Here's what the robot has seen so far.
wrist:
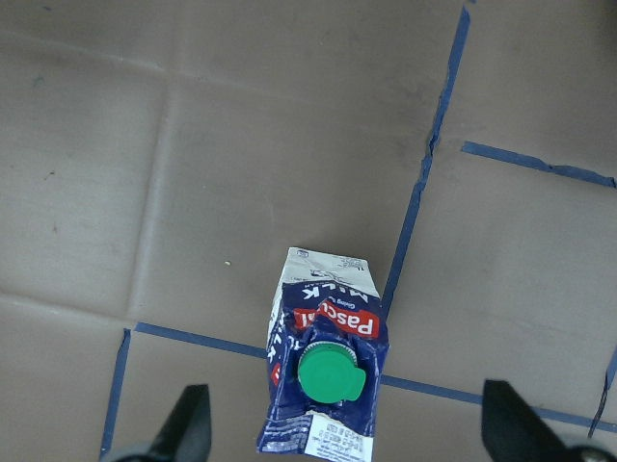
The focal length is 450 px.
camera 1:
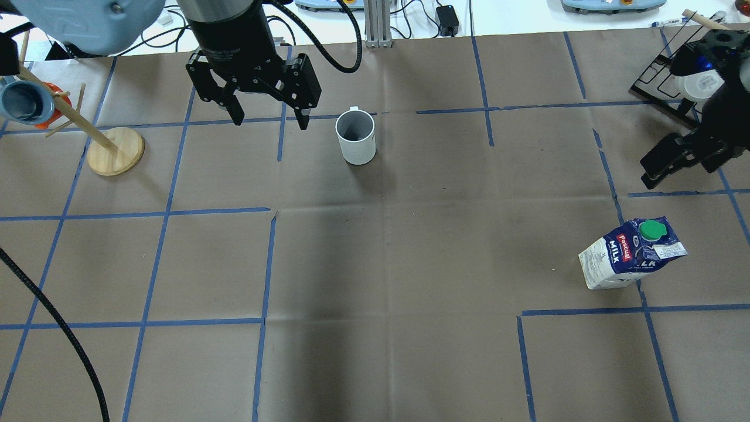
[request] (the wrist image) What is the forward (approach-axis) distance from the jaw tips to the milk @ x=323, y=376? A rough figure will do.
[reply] 0.07 m along the approach axis.
